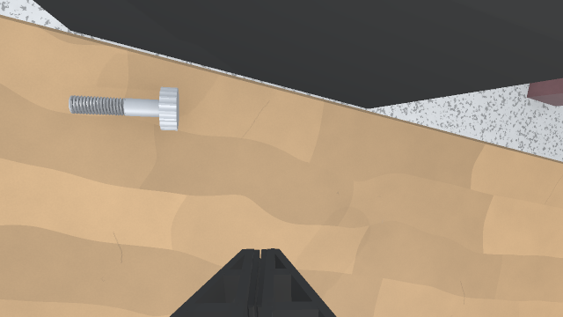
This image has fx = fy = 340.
From where the picture was taken, the bolt @ [133, 106] is about 18.5 cm away.
From where the picture was taken, pixel [515, 275] is about 27.2 cm away.
From where the picture was taken, pixel [248, 213] is about 22.0 cm away.
